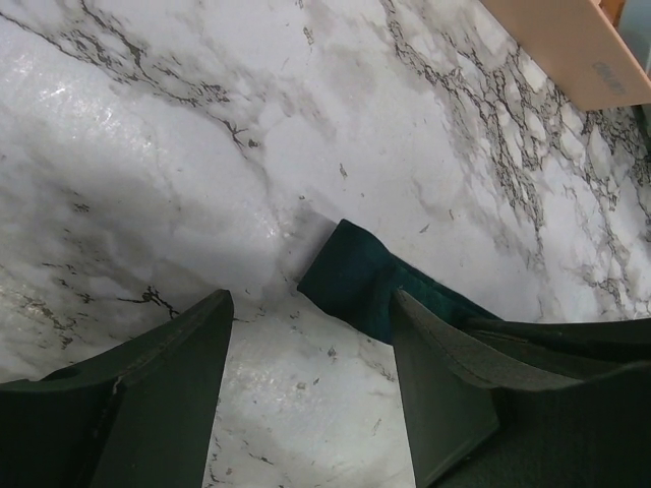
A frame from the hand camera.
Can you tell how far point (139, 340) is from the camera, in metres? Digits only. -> 0.096
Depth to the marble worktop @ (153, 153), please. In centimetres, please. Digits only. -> 13.3
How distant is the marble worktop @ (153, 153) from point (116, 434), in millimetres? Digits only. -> 94
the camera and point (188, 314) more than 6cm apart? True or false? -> true
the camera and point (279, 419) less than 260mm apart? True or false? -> true
